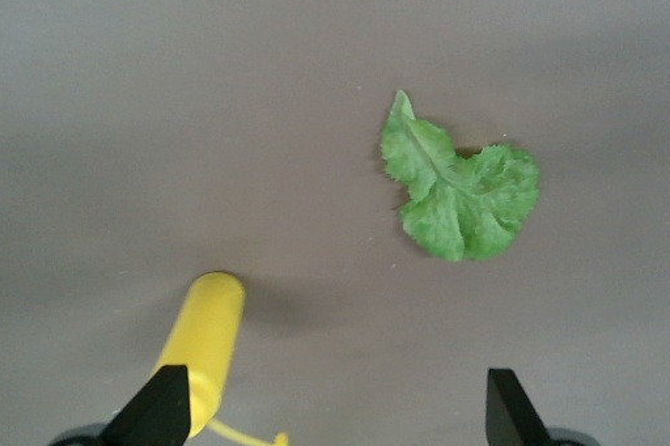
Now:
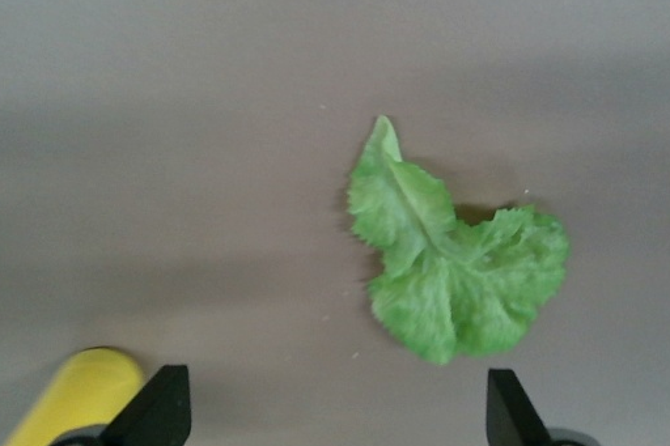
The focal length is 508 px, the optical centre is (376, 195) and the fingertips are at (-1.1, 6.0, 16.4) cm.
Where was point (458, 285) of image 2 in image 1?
[462, 206]
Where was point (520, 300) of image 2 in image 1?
[507, 214]
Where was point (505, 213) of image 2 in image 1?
[489, 148]
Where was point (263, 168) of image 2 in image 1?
[321, 133]
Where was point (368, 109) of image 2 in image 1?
[390, 86]
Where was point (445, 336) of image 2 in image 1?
[456, 241]
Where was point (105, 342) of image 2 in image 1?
[217, 267]
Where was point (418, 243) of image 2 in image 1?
[431, 177]
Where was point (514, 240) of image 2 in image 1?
[499, 169]
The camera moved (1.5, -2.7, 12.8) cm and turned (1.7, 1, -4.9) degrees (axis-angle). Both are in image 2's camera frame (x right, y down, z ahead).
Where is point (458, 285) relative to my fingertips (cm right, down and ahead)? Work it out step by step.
Match in image 1: (462, 206)
Lens distortion: small
Without the rotation = (462, 206) rotated by (-1.7, -1, 4.9) degrees = (451, 228)
Disparity in y = 228 - 285 = -57 px
Pixels from centre = 228 - 195 = 33 px
Depth = (focal length × move down - pixels from centre × move ahead) / disparity = (508 × (-2.7) - 33 × 12.8) / (-57) = (-1371.6 - 422.4) / (-57) = -1794 / (-57) = 31.5 cm
Right of the camera = (x - centre x) × depth / focal length = (458 - 376) × 31.5 / 508 = 5.1 cm
Down from the camera = (y - centre y) × depth / focal length = (285 - 195) × 31.5 / 508 = 5.6 cm
From the fingertips = (right, down, depth) - fingertips = (5.1, 5.6, 31.5) - (-1.1, 6.0, 16.4) = (6.2, -0.4, 15.1) cm
Between the fingers? no
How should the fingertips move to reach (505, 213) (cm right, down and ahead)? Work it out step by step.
Match in image 1: (489, 148)
Lens distortion: small
Without the rotation = (489, 148) rotated by (-1.7, -1, 4.9) degrees = (482, 173)
Disparity in y = 173 - 213 = -40 px
Pixels from centre = 173 - 195 = -22 px
Depth = (focal length × move down - pixels from centre × move ahead) / disparity = (508 × (-2.7) - (-22) × 12.8) / (-40) = (-1371.6 - (-281.6)) / (-40) = -1090 / (-40) = 27.2 cm
Right of the camera = (x - centre x) × depth / focal length = (505 - 376) × 27.2 / 508 = 6.9 cm
Down from the camera = (y - centre y) × depth / focal length = (213 - 195) × 27.2 / 508 = 1.0 cm
From the fingertips = (right, down, depth) - fingertips = (6.9, 1.0, 27.2) - (-1.1, 6.0, 16.4) = (8.0, -5.0, 10.8) cm
Between the fingers? no
